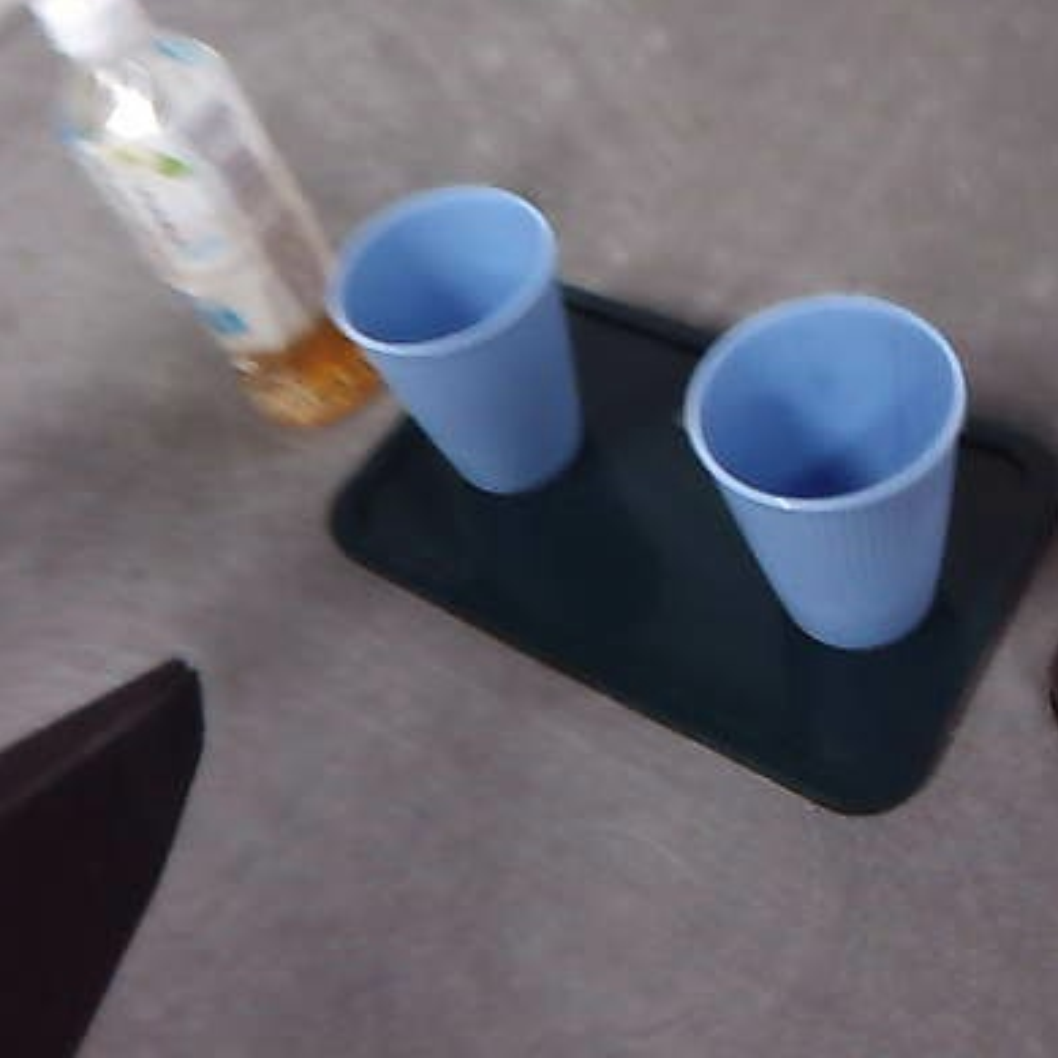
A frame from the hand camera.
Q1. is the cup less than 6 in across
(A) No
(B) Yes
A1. (B) Yes

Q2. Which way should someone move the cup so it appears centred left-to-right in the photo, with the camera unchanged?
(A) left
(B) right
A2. (A) left

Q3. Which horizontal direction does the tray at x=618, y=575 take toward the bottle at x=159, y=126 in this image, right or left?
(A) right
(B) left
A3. (B) left

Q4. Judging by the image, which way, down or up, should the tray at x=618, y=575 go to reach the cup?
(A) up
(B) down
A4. (A) up

